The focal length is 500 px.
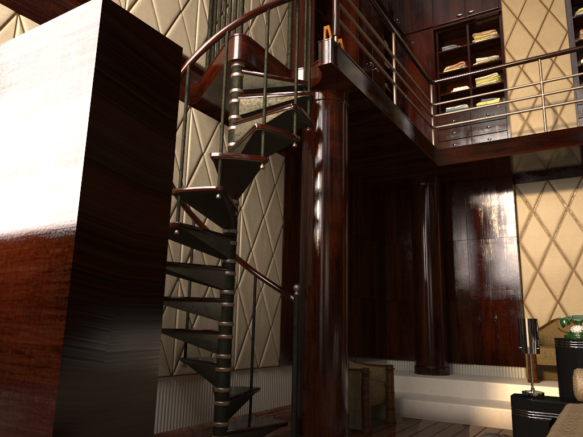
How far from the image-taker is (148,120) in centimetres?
146

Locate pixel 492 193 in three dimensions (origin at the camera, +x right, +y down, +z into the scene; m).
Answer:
(2.02, -0.26, 5.09)

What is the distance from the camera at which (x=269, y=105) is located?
290cm

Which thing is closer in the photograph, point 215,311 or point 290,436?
point 215,311

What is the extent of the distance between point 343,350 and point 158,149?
1.91 m

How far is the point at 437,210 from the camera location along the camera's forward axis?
198 inches

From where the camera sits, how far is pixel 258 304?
3.89 meters

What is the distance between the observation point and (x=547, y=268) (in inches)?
188

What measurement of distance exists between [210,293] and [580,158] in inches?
135

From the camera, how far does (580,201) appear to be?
15.5 ft

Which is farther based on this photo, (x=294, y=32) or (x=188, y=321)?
(x=294, y=32)

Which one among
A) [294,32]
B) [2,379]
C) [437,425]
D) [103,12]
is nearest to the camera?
[2,379]

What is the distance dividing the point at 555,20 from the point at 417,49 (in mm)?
1461

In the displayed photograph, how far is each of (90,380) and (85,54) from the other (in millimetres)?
843

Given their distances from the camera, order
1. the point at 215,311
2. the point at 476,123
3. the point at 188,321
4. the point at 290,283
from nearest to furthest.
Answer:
the point at 215,311
the point at 188,321
the point at 290,283
the point at 476,123

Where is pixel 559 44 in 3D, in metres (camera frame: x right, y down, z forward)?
(2.71, -1.76, 5.11)

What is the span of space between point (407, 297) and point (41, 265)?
178 inches

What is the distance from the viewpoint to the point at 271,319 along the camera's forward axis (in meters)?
4.02

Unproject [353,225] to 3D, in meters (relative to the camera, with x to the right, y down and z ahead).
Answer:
(0.61, 0.06, 4.94)

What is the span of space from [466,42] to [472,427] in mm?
4383

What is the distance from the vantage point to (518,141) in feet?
14.5

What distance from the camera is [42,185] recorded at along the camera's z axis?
1.34 metres
